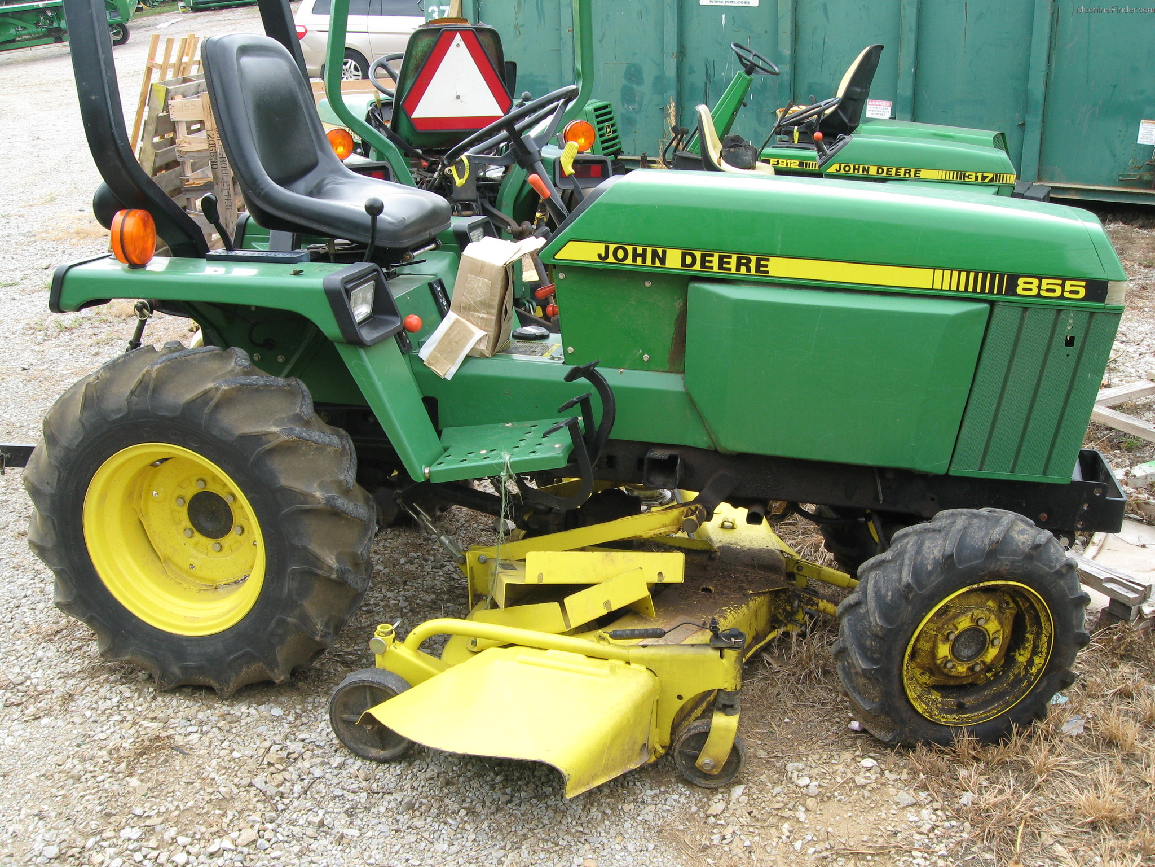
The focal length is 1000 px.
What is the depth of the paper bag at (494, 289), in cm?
287.1
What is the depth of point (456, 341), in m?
2.83
